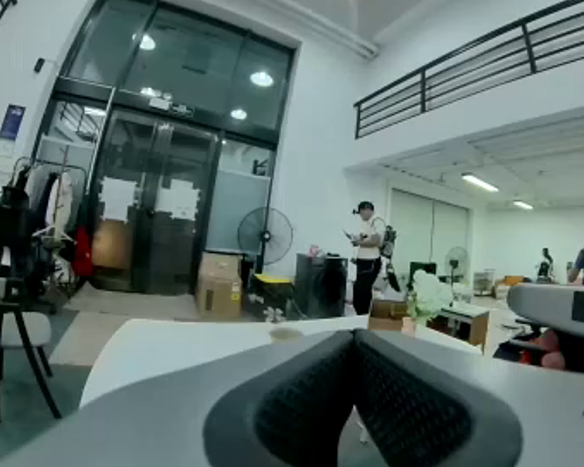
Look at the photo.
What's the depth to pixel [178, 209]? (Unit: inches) About 174.5 in.
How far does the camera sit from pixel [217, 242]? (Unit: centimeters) About 472.6 cm.
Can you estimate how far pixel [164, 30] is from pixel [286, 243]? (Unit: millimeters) About 4653 mm.
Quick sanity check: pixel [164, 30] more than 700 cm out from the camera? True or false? False.
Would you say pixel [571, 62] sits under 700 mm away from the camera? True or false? False.
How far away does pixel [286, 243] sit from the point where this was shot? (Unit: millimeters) About 4638 mm.
